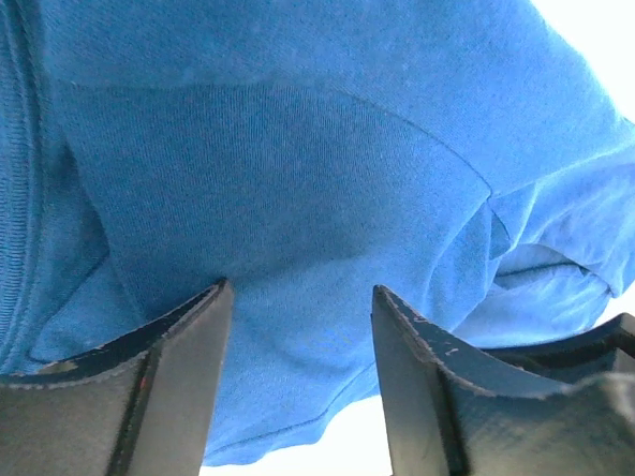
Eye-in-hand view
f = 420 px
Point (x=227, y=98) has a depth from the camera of 10.9 centimetres.
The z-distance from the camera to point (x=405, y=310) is 11.6 centimetres.
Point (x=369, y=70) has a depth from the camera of 12.1 centimetres.
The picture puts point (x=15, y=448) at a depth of 5.0 centimetres.
